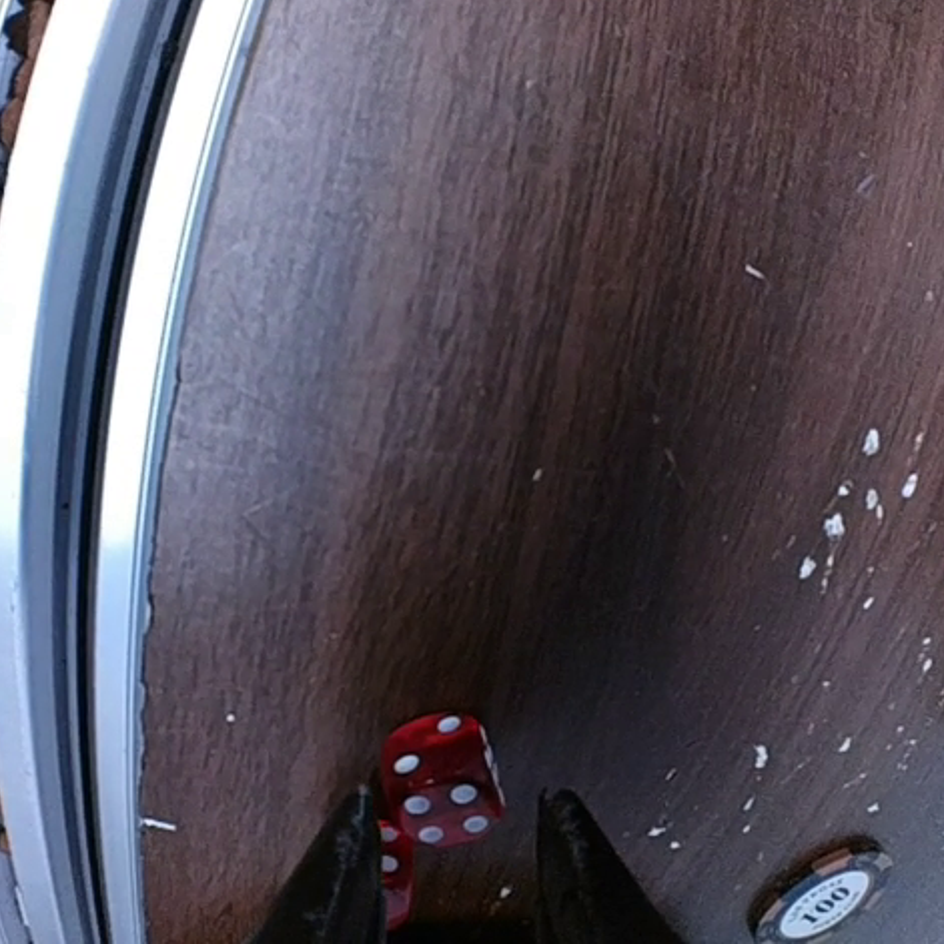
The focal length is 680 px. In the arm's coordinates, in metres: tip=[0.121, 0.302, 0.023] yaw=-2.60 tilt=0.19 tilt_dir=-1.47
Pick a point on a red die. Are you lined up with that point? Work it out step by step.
Red die: pixel (443, 792)
Spot straight below the gripper: (457, 790)
Offset right in the picture ≈ -0.002 m
Offset up in the picture ≈ -0.001 m
Picture right, in the arm's axes = (cos(yaw), sin(yaw)) = (cos(-2.60), sin(-2.60)) = (-0.857, -0.516)
Picture up, in the arm's axes = (-sin(yaw), cos(yaw)) = (0.516, -0.857)
Move = offset right * picture right + offset up * picture up = -0.002 * (-0.857, -0.516) + (-0.001) * (0.516, -0.857) = (0.001, 0.002) m
New position = tip + move = (0.121, 0.302) + (0.001, 0.002) = (0.122, 0.304) m
Distance to move = sqrt(0.001^2 + 0.002^2) = 0.002 m
Lined up (within 0.02 m)? 0.002 < 0.02, so yes
